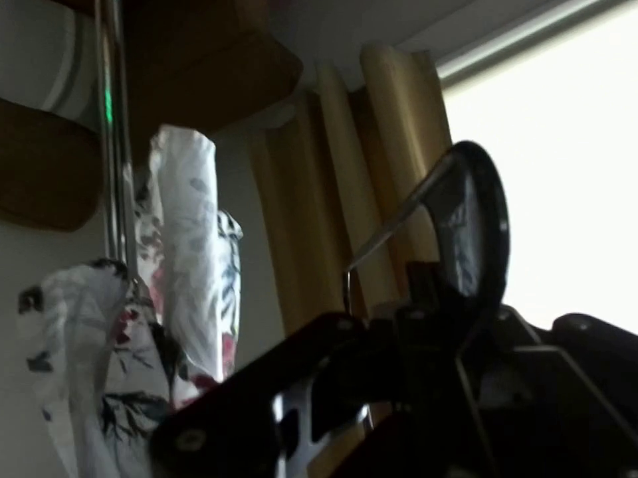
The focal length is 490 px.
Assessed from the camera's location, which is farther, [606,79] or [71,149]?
[71,149]

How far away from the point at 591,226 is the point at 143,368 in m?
1.127

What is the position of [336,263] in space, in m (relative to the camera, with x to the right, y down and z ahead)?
(0.043, 0.060, 1.162)

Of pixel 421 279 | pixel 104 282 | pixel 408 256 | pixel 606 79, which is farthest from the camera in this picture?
pixel 606 79

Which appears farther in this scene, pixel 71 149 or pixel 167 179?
pixel 71 149

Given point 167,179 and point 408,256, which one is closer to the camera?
point 167,179

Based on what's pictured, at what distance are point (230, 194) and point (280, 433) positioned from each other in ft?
5.346

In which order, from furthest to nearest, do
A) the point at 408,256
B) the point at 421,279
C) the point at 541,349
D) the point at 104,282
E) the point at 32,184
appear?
the point at 32,184 > the point at 408,256 > the point at 104,282 > the point at 421,279 > the point at 541,349

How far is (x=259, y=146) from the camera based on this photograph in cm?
144.1

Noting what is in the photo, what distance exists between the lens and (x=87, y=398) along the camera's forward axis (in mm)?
370

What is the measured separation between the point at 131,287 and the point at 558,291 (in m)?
1.099

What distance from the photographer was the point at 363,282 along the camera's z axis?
1075mm

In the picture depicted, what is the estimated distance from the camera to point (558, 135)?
1220 mm

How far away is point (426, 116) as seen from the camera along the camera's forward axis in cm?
115.0

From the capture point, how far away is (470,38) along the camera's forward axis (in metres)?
1.343

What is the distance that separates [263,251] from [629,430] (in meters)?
1.522

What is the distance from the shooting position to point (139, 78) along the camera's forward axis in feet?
4.384

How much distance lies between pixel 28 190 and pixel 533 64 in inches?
54.28

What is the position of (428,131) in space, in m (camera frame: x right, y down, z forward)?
(0.259, -0.252, 1.137)

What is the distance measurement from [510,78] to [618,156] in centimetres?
34.4

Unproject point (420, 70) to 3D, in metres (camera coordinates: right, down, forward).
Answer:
(0.252, -0.421, 1.205)

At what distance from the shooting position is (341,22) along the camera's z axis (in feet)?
5.313

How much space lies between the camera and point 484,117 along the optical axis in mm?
1320
